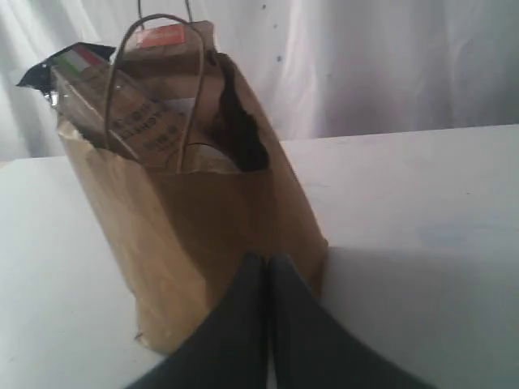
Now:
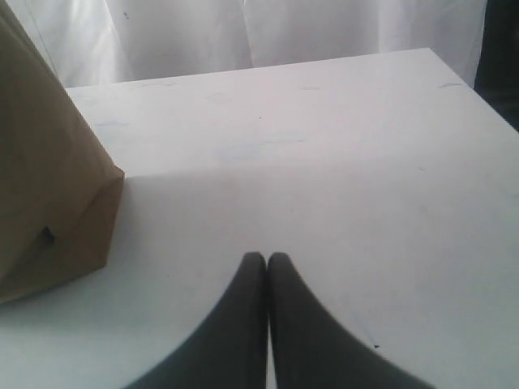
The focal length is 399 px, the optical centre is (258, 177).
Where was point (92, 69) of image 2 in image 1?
[292, 122]
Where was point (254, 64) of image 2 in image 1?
[454, 123]
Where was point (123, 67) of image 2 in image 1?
[321, 123]
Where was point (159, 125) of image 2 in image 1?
[357, 190]
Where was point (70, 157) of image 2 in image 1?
[299, 243]
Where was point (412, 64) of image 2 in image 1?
out of view
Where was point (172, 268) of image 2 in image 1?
hidden
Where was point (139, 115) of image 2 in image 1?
[337, 177]
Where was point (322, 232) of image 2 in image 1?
out of view
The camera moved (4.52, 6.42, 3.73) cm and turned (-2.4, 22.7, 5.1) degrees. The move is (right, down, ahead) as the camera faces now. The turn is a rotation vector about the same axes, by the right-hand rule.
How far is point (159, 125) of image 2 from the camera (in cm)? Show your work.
Same point in image 1: (357, 190)
Lens distortion: small
With the camera's turn undone = (357, 190) rotated by (2.4, -22.7, -5.1) degrees = (197, 171)
Shift in y = 171 - 125 = 46 px
Pixels from centre = 171 - 177 = -6 px
Depth = (focal length · move down - pixels from centre · move ahead) / shift = (399 · 6.42 - (-6) · 3.73) / 46 = (2561.58 - (-22.38)) / 46 = 2583.96 / 46 = 56.2 cm
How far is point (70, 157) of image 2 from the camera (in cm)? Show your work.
Same point in image 1: (299, 243)
Lens distortion: small
With the camera's turn undone = (299, 243) rotated by (2.4, -22.7, -5.1) degrees = (143, 231)
Shift in y = 231 - 157 = 74 px
Pixels from centre = 231 - 177 = 54 px
Depth = (focal length · move down - pixels from centre · move ahead) / shift = (399 · 6.42 - 54 · 3.73) / 74 = (2561.58 - 201.42) / 74 = 2360.16 / 74 = 31.9 cm
